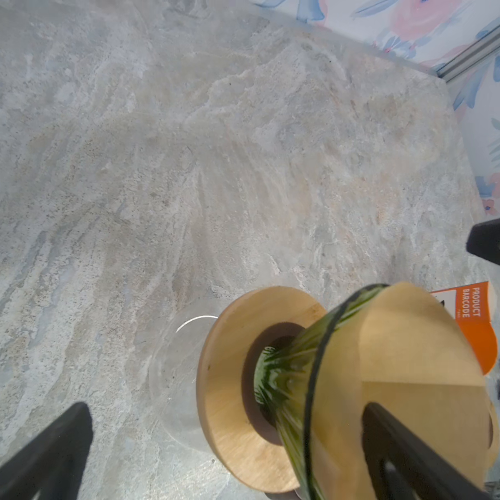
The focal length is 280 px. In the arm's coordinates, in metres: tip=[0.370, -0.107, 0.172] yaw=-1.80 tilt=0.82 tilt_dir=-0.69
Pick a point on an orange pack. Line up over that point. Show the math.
Orange pack: pixel (464, 301)
Spot straight below the gripper: (142, 366)
Error right in the picture ~ 0.334 m
Error up in the picture ~ 0.055 m
Picture right, in the arm's axes = (cos(yaw), sin(yaw)) = (cos(-1.80), sin(-1.80)) = (-0.227, -0.974)
Picture up, in the arm's axes = (-sin(yaw), cos(yaw)) = (0.974, -0.227)
Move = error right * picture right + error up * picture up = 0.334 * (-0.227, -0.974) + 0.055 * (0.974, -0.227) = (-0.022, -0.338) m
Target = tip + move = (0.370, -0.107) + (-0.022, -0.338) = (0.348, -0.445) m
Length of the move = sqrt((-0.022)**2 + (-0.338)**2) = 0.339 m
Lined up before the move (within 0.02 m)? 0.339 >= 0.02, so no
